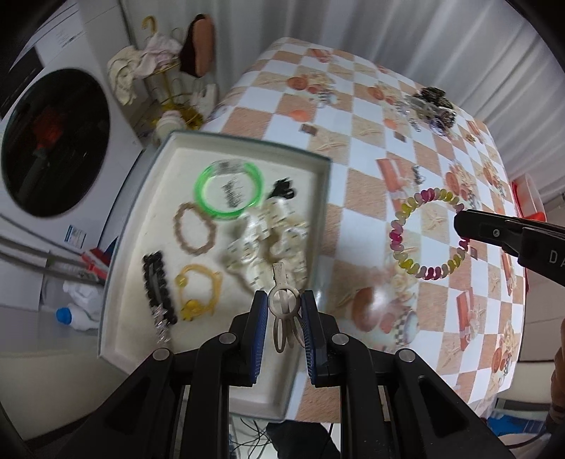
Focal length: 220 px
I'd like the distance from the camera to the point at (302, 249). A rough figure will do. Its depth is about 0.23 metres.
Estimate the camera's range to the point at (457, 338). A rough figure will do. 0.23 metres, roughly.
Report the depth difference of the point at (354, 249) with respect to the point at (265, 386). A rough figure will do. It's 0.06 metres farther away.
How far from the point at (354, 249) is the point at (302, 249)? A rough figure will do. Estimated: 0.07 metres.
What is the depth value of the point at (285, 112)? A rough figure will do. The camera is 0.30 metres from the point at (285, 112).
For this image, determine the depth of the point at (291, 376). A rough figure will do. That's 0.18 metres.
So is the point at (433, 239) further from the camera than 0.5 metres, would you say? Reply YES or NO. NO.
